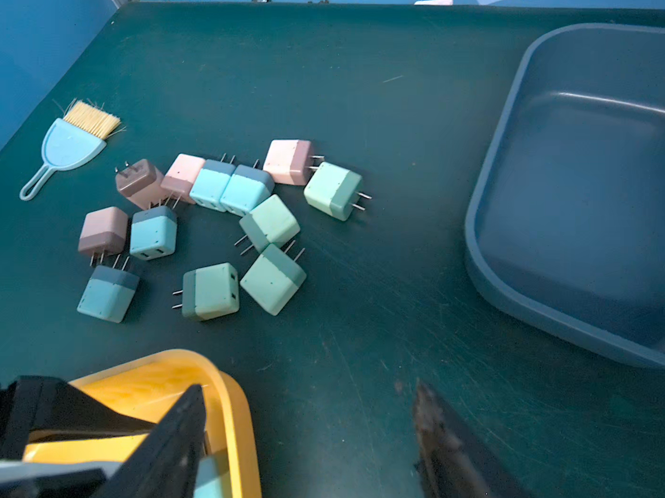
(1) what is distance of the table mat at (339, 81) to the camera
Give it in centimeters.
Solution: 40.2
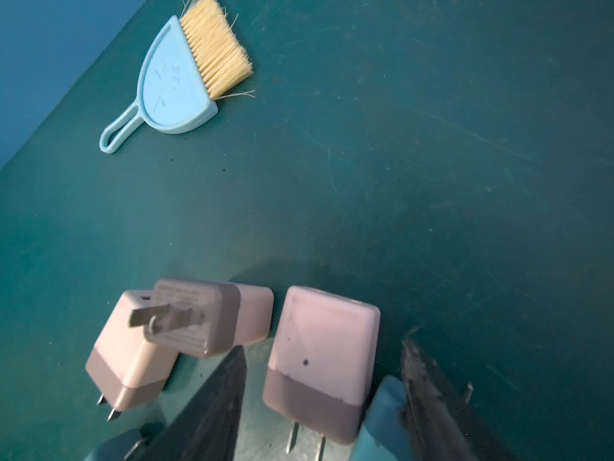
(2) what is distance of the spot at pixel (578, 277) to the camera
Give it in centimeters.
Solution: 9.6
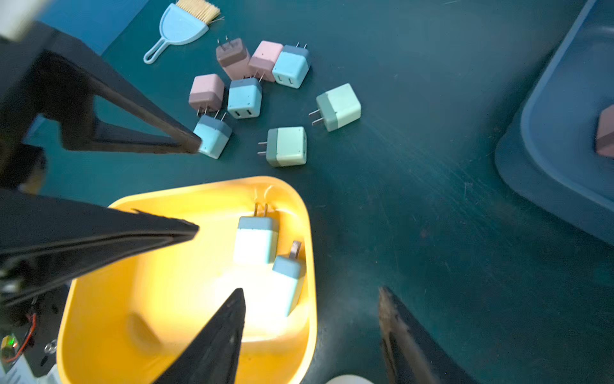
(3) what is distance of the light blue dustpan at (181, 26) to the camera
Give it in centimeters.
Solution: 40.9
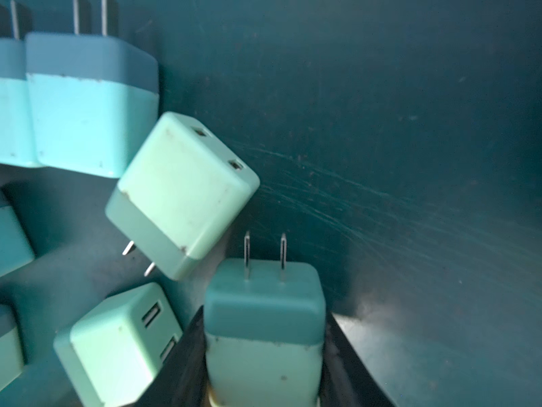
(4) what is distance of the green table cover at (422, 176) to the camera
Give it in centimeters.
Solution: 8.9
